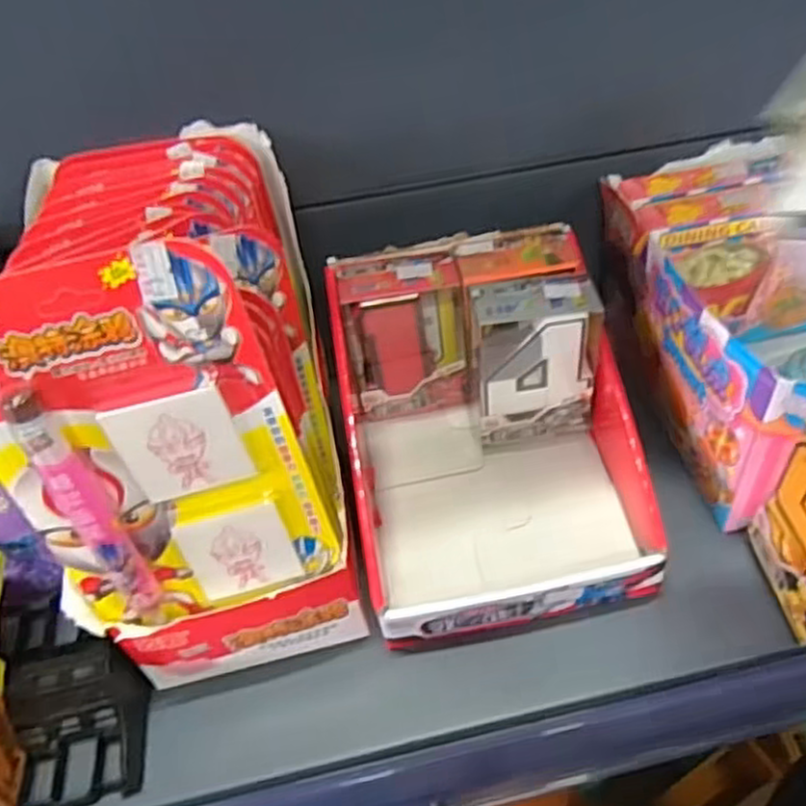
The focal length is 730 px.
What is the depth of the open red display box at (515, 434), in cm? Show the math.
Edges: (445, 237), (523, 627)
Actual size: about 23.6 cm
Apparent size = sqrt((523 - 445)^2 + (627 - 237)^2) = 398 px
Distance = focal length * actual size / apparent size = 730 * 23.6 / 398 = 43.3 cm
